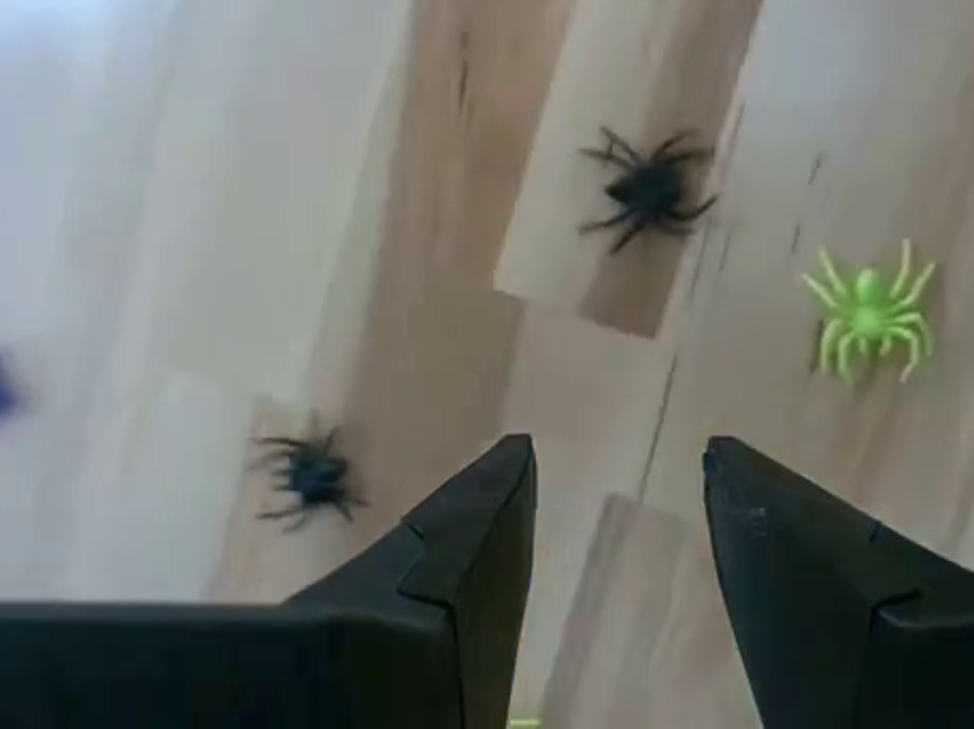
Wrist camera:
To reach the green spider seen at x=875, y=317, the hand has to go right.
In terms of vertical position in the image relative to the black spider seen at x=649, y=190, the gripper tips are further down.
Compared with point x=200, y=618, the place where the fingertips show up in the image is higher.
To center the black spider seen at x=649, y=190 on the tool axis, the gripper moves 1 cm right and 4 cm up.
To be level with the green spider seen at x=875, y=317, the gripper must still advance 5 cm.
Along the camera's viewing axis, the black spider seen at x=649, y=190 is 17 cm out.
